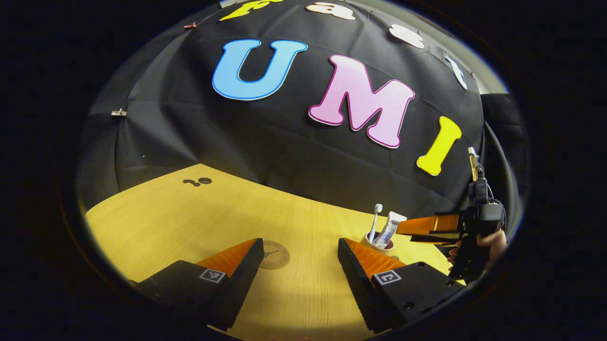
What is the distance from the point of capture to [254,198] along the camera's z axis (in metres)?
0.491

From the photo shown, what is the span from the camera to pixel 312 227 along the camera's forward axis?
1.393 feet

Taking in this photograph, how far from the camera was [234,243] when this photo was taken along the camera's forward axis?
26.6 centimetres

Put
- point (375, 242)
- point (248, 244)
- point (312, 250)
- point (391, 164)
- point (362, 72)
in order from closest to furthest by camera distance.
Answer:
point (248, 244) < point (375, 242) < point (312, 250) < point (362, 72) < point (391, 164)

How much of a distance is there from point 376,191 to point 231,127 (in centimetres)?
63.1

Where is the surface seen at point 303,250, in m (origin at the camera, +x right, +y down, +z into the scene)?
(0.000, 0.203, 0.314)

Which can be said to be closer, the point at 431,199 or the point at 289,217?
the point at 289,217

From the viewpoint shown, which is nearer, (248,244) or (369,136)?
(248,244)

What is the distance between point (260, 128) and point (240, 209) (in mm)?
310

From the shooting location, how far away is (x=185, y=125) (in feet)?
1.484

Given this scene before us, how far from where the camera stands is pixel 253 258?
4.51 inches

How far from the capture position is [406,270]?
0.064 metres

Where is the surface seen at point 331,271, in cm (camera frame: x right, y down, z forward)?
(5.9, 23.5, 25.8)

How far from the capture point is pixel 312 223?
0.443 metres

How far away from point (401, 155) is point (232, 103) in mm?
666

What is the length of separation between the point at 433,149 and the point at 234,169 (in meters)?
0.858

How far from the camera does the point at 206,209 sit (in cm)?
33.7
